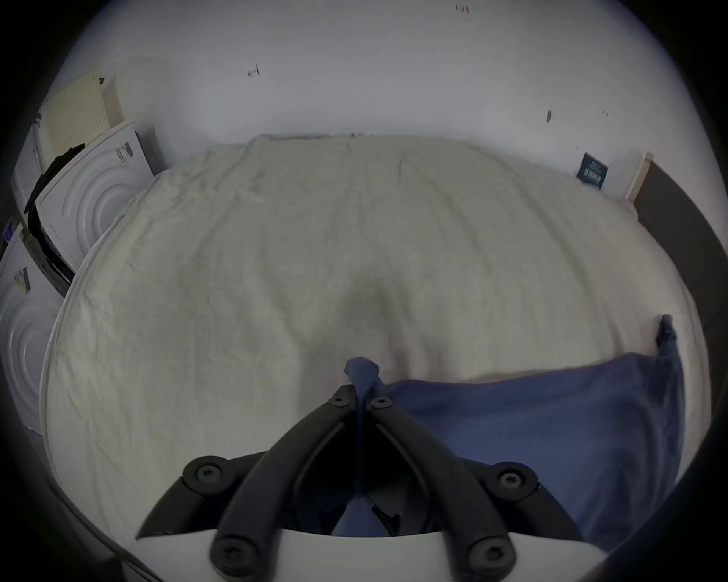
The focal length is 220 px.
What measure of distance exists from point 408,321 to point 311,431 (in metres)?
0.11

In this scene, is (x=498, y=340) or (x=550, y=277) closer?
(x=498, y=340)

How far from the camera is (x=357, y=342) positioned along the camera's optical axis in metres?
0.15

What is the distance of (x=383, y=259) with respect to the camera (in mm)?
201

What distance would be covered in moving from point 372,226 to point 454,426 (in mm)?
205

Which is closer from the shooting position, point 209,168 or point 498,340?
point 498,340

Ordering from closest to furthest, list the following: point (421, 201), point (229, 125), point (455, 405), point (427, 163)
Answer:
point (455, 405) → point (421, 201) → point (427, 163) → point (229, 125)

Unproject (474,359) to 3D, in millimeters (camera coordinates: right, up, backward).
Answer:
(83, -51, -144)

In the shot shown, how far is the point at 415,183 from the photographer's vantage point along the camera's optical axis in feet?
0.97

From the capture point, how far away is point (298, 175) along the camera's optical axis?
1.065ft

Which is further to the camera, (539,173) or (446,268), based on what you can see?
(539,173)

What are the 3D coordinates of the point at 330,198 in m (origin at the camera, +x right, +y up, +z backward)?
(-0.046, 0.126, -0.271)

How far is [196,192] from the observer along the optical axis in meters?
0.33

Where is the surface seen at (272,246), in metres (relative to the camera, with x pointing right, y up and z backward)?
(-0.100, 0.050, -0.218)

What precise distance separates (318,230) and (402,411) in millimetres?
201

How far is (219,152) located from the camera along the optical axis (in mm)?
505

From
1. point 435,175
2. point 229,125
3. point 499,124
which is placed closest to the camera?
point 435,175

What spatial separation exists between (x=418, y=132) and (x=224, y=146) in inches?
26.23

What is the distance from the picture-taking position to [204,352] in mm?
148

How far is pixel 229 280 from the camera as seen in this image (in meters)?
0.19

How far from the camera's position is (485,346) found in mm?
149

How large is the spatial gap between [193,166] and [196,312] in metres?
0.61

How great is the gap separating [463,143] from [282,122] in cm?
60.1
